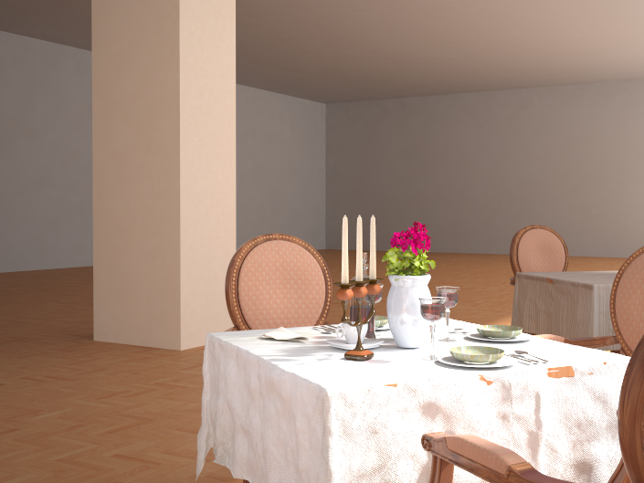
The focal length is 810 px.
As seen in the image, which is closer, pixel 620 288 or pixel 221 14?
pixel 620 288

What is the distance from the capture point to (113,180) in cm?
622

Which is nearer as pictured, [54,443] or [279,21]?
[54,443]

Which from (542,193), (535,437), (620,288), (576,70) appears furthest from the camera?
(542,193)

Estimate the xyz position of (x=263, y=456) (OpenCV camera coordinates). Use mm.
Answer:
(-129, 475, 1799)

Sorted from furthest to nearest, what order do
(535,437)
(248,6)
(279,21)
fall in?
(279,21)
(248,6)
(535,437)

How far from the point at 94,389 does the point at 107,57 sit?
2.78 meters

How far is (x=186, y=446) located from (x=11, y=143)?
11454mm

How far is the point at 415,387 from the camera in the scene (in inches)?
62.1

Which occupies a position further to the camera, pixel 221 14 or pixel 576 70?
pixel 576 70

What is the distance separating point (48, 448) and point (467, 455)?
2592 mm

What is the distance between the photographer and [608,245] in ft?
60.5

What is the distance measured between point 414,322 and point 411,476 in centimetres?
42

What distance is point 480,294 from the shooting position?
997 cm

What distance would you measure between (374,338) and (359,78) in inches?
646

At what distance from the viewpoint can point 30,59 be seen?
14.0 metres

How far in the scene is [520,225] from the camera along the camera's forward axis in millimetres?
19494

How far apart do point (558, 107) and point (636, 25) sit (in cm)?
619

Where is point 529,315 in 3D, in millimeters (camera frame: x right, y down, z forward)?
(1095, 391, 4262)

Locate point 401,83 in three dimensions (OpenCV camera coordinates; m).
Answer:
(1.84, -3.66, 18.68)

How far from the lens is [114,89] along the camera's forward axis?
6190 millimetres

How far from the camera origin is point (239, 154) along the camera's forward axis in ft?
62.4

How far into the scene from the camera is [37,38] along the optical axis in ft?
46.1
